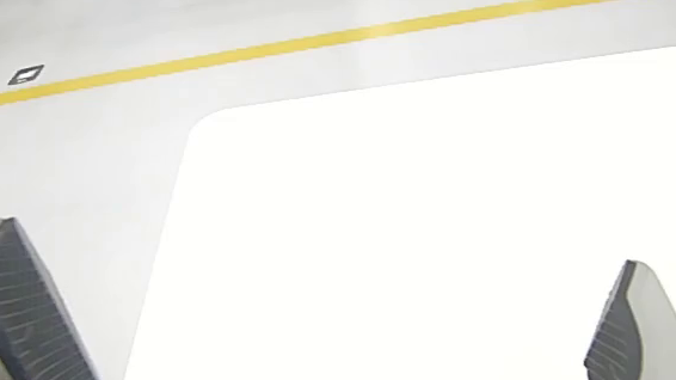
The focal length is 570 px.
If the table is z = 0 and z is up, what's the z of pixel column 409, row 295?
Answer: Pixel column 409, row 295 is 0.0 inches above the table.
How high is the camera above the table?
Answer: The lens's height over the table is 10.0 inches.
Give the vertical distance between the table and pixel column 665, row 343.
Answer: Relative to the table, the height of pixel column 665, row 343 is 6.3 inches.
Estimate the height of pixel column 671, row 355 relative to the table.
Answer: Pixel column 671, row 355 is 6.3 inches above the table.
